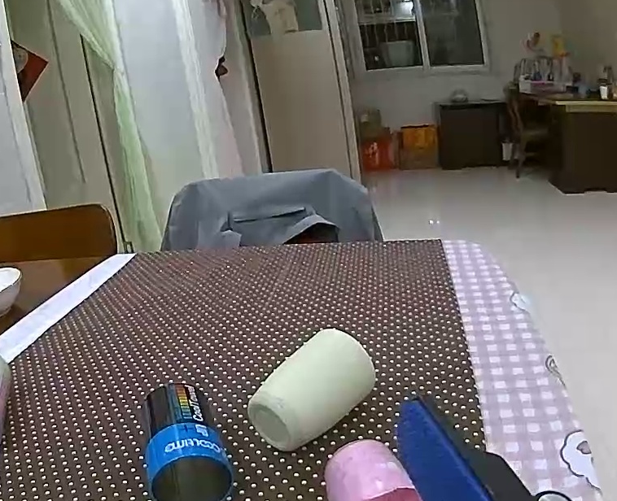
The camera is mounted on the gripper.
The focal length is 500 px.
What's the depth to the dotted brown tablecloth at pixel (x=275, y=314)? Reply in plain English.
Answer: Maybe 68.1 cm.
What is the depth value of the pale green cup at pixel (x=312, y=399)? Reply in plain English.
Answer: About 40.4 cm.
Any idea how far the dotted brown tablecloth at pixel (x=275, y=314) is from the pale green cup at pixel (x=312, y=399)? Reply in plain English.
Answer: I get 28.3 cm.
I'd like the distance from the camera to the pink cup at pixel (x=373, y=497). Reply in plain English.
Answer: I'd say 29.5 cm.
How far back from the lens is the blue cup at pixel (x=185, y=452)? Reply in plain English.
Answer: I'd say 33.8 cm.
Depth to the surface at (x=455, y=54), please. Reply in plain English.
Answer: Roughly 471.8 cm from the viewpoint.
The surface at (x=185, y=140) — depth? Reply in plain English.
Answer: I'd estimate 250.4 cm.
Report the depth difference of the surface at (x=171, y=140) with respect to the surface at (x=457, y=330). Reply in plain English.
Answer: Just about 192.1 cm.
